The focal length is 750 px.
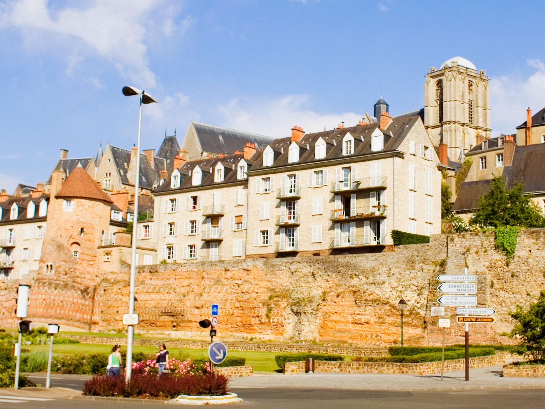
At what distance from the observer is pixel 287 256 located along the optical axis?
194 ft

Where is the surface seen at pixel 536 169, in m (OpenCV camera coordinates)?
(22.88, -3.04, 63.30)

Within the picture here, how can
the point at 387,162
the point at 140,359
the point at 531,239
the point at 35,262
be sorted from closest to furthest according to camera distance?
the point at 140,359 < the point at 531,239 < the point at 387,162 < the point at 35,262

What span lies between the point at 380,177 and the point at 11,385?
3535cm

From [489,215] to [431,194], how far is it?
4.72 m

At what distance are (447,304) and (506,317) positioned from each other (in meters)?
20.7

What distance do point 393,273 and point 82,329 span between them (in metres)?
27.9

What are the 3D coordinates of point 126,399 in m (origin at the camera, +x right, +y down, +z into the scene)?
(-3.85, 5.17, 20.39)

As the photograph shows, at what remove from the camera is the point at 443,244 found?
48003 mm

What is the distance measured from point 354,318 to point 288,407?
105ft

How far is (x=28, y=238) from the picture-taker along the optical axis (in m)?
82.2

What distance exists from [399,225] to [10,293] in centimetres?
3527

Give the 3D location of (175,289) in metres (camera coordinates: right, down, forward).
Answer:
(-7.21, 6.42, 57.32)

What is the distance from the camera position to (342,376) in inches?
1155

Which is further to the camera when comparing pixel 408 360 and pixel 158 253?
pixel 158 253

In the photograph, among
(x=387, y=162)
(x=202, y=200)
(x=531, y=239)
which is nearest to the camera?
(x=531, y=239)

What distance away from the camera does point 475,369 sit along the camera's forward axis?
32466 millimetres

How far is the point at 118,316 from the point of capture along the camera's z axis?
61.9m

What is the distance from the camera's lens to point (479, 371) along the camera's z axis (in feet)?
104

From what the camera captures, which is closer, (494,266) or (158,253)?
(494,266)

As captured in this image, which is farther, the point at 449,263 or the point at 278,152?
the point at 278,152

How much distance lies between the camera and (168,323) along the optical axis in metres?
57.1

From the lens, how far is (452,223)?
2441 inches
